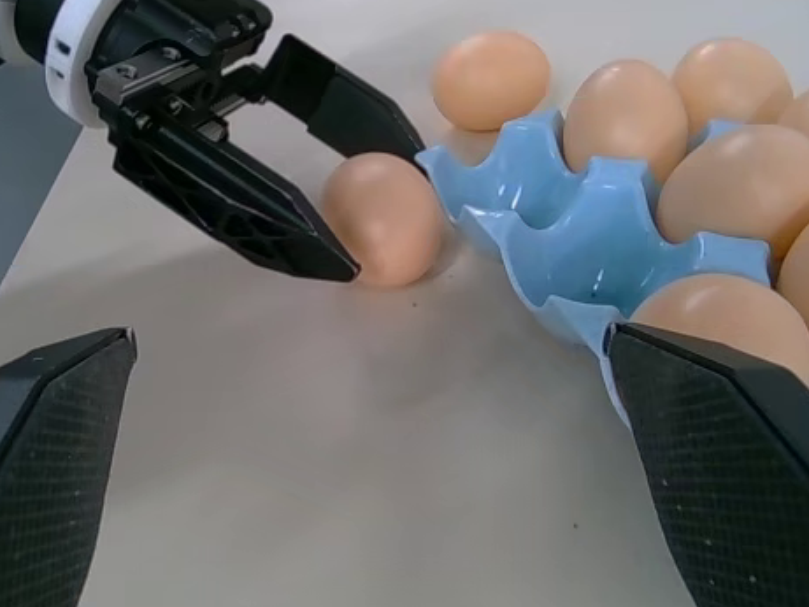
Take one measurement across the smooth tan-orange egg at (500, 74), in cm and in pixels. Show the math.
Physical size ≈ 4.9 cm
Opposite edges: (438, 106), (543, 54)
Apparent size = sqrt((543 - 438)^2 + (106 - 54)^2) = 117 px
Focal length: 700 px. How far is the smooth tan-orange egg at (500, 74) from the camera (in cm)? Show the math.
Distance from the camera = focal length * physical size / apparent size = 700 * 4.9 / 117 = 29.3 cm
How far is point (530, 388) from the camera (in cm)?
20.2
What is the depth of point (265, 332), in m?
0.227
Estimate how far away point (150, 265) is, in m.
0.256
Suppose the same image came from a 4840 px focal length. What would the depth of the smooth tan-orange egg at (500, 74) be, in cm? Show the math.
Distance from the camera = focal length * physical size / apparent size = 4840 * 4.9 / 117 = 202.7 cm
